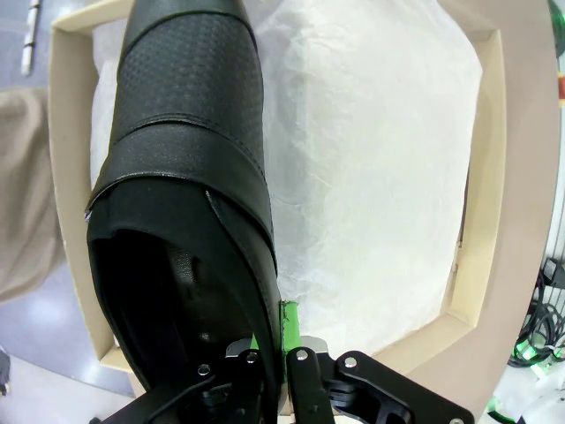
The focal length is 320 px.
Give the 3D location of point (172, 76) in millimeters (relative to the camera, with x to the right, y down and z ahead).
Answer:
(-36, -47, 95)

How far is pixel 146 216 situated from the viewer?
0.258 feet

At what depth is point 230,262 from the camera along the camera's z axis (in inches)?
3.32

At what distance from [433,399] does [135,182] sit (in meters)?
0.105

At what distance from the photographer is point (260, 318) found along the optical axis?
91 millimetres

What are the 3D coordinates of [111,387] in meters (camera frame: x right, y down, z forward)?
(-0.297, 0.295, 0.456)

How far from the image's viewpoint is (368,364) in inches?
3.87

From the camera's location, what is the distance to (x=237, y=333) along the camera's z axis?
0.418 ft

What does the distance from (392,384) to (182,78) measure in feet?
0.388

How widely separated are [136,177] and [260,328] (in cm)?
5.6

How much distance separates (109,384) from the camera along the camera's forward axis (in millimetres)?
454

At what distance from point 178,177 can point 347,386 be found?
0.083 metres

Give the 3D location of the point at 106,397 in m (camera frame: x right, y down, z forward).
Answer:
(-0.317, 0.324, 0.460)

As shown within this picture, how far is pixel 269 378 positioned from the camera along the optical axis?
0.094 meters

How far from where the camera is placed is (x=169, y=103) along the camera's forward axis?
9.3cm

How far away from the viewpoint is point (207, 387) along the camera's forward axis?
0.090m
